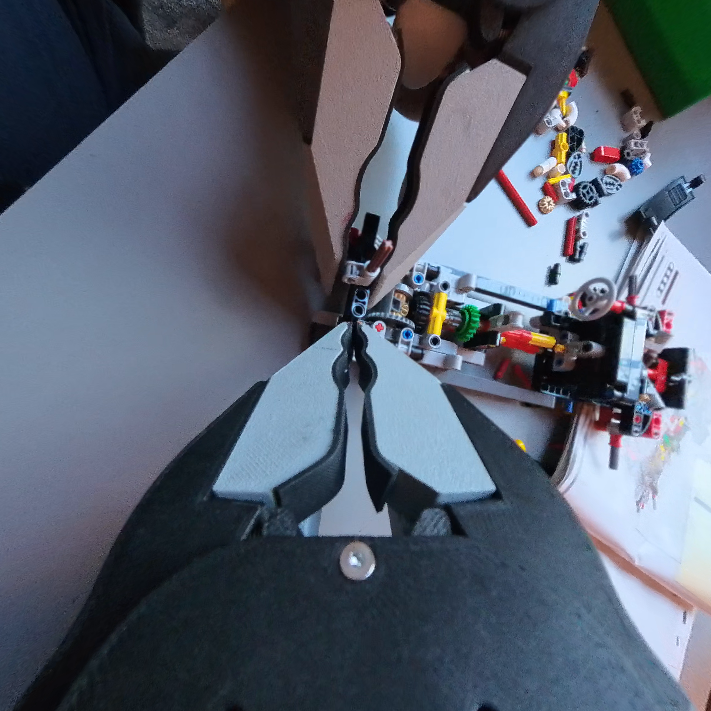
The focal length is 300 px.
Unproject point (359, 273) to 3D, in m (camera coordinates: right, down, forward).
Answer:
(0.002, -0.038, 0.138)

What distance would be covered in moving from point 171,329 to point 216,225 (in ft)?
0.203

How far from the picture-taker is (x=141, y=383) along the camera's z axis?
0.149 meters

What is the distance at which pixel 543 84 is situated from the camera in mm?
101

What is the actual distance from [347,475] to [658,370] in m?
0.205

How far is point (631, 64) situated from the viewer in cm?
26.9

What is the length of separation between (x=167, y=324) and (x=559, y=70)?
0.628ft

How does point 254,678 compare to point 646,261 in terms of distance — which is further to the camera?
point 646,261

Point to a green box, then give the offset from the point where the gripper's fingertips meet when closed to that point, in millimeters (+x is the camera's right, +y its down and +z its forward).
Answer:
(665, 46), offset (260, -245, 97)

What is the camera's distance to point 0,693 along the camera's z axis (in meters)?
0.126

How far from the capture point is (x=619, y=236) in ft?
0.827

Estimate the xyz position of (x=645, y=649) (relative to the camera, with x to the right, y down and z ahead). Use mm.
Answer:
(43, 43, 44)

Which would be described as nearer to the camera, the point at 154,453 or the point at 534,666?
the point at 534,666

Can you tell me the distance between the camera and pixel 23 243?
14.0 centimetres

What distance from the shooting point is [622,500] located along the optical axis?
0.682ft

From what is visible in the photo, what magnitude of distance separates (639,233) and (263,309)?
1.051 ft

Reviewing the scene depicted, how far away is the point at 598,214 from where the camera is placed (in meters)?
0.247

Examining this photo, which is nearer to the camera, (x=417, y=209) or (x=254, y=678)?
(x=254, y=678)
